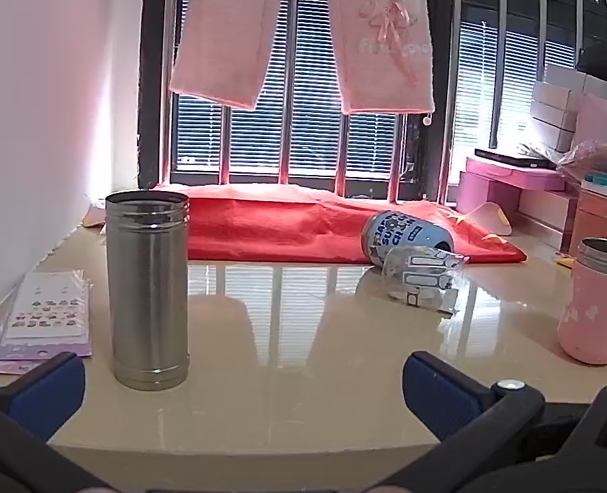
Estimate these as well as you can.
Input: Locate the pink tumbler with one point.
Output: 599,302
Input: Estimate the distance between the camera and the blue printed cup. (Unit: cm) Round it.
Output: 65 centimetres from the camera.
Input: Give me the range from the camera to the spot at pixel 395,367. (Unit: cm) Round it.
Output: Its depth is about 44 centimetres.
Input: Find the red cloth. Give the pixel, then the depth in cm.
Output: 314,224, 86 centimetres
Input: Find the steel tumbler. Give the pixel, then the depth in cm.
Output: 148,288, 36 centimetres
